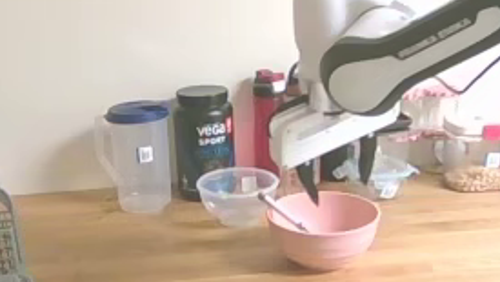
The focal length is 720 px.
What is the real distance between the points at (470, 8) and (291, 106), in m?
0.30
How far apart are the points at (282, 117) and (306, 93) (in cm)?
4.5
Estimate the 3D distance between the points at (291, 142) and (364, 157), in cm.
14.8
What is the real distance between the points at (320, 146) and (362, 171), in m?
0.12
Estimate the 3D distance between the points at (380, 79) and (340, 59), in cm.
5.1
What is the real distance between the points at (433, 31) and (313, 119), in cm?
26.3
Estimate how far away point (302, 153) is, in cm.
101.6
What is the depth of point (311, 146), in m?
1.01
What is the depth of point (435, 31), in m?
0.75
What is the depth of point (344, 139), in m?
1.03
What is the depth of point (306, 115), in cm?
98.3
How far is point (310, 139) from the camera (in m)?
1.01
